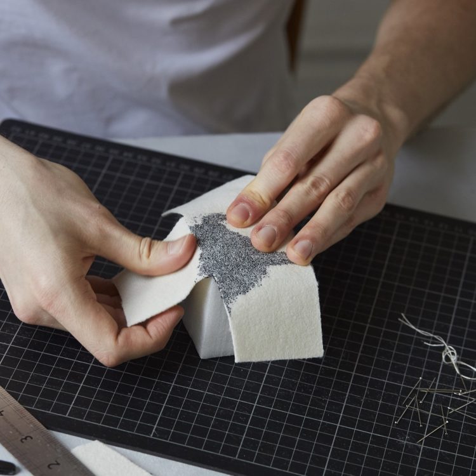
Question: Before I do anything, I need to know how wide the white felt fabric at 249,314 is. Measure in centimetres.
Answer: About 12.5 cm.

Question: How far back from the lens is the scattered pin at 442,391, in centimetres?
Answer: About 70.3 cm.

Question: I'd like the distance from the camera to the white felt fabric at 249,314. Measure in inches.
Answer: About 26.4 in.

